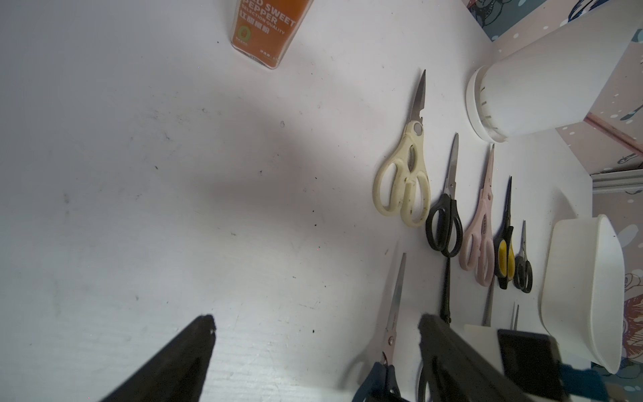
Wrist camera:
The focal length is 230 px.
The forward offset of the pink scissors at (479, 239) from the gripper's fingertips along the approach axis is 0.203 meters.
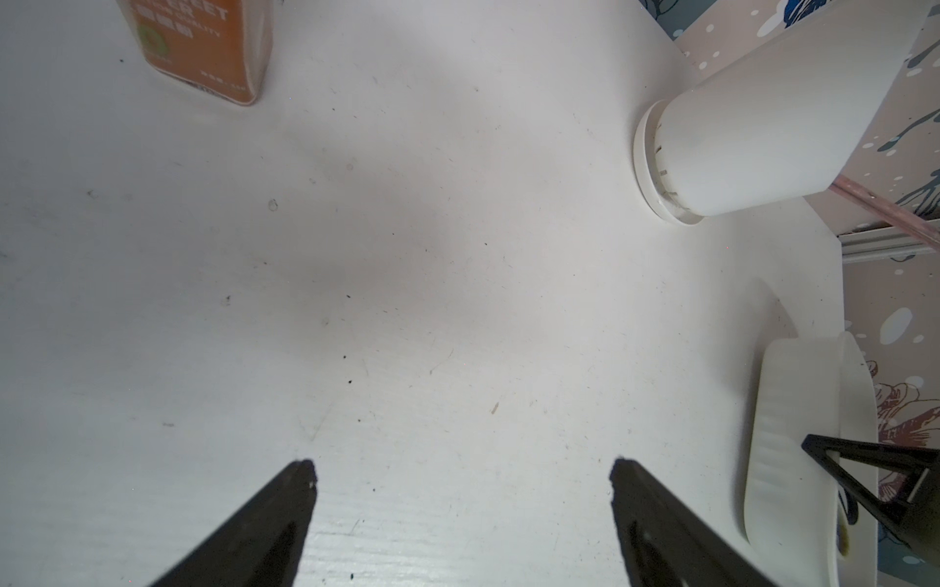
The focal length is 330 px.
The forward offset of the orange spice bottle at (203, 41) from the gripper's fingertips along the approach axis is 0.090 meters.
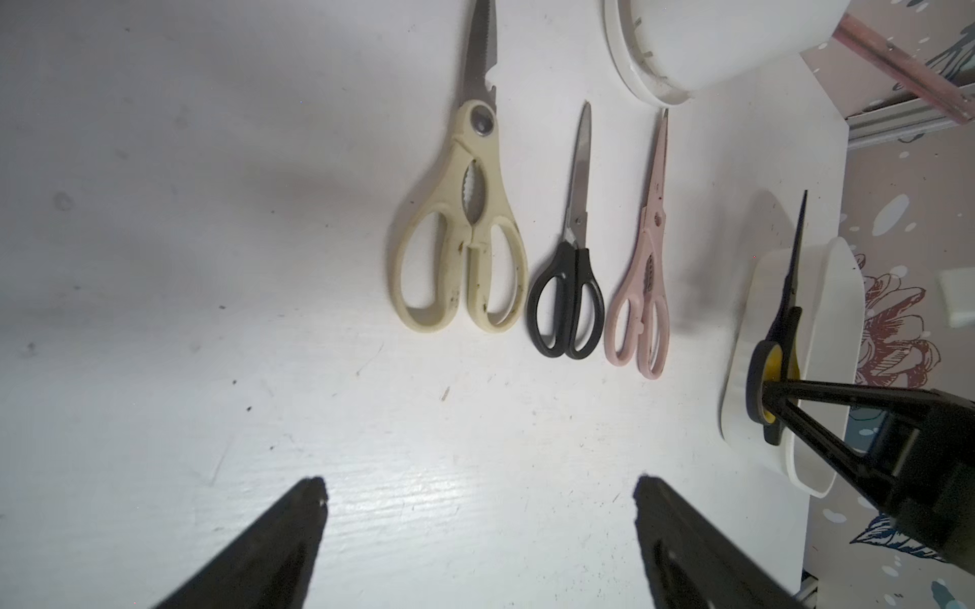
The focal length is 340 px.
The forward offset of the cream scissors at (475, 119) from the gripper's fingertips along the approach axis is 0.146 meters.
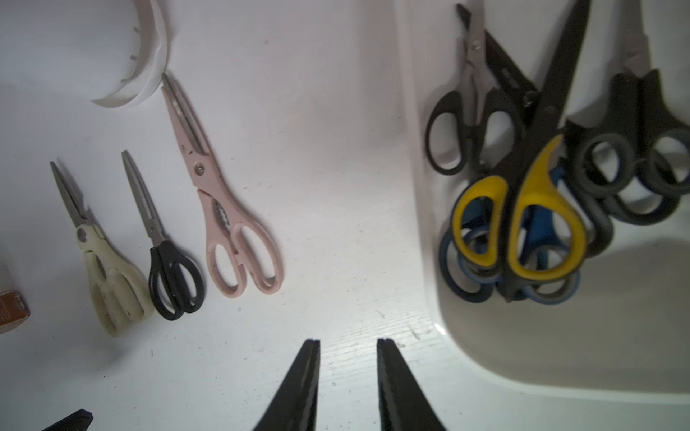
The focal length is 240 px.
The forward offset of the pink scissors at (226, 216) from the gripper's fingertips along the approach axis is 0.136 meters.
